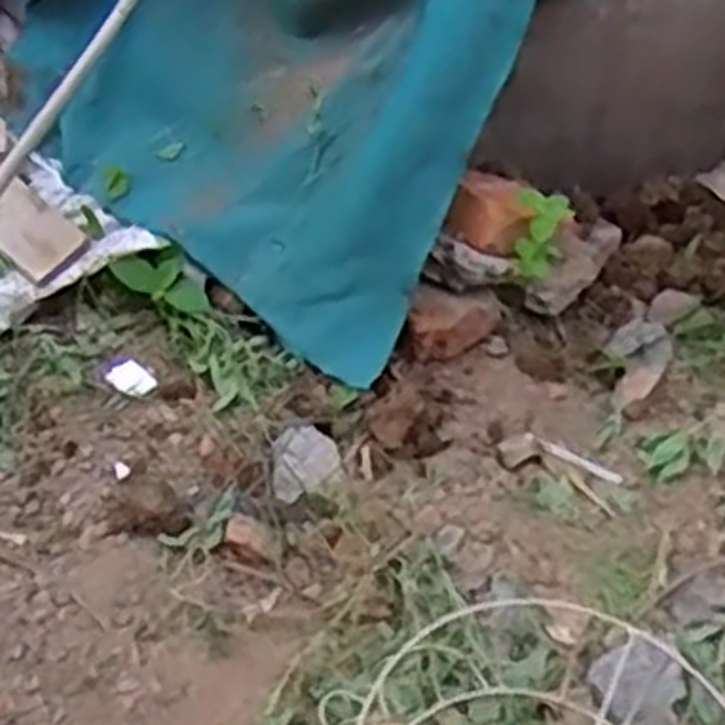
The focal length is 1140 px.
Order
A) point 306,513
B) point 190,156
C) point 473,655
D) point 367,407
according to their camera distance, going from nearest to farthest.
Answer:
point 473,655 → point 306,513 → point 367,407 → point 190,156

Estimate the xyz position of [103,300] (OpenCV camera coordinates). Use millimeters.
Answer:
(-301, -71, 1305)

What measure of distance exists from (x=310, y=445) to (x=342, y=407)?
0.259 ft

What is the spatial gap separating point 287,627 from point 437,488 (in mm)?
212

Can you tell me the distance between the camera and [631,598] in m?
1.074

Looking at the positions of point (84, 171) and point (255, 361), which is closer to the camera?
point (255, 361)

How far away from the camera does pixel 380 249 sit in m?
1.264

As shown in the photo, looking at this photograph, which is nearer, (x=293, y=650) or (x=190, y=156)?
(x=293, y=650)

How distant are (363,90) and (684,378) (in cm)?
47.3

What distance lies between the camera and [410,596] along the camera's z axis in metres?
1.064

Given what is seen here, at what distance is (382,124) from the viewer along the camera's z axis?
1260 millimetres

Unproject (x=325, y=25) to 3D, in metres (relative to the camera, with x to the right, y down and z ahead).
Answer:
(-0.041, -0.388, 1.285)

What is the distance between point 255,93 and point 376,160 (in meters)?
0.186

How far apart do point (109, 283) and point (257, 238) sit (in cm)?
18.3

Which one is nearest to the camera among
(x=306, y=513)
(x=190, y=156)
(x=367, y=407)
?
(x=306, y=513)

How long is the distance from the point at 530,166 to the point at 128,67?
0.510 metres

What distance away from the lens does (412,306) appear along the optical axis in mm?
1291

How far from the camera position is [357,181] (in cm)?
127.0

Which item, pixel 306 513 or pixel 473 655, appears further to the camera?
pixel 306 513

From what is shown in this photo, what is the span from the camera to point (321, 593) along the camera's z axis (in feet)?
3.552

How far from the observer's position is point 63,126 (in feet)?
4.505

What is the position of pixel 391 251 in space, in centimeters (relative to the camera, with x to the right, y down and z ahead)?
(3.2, -12.3, 126.1)

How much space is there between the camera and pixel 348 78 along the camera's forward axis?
128.0 cm
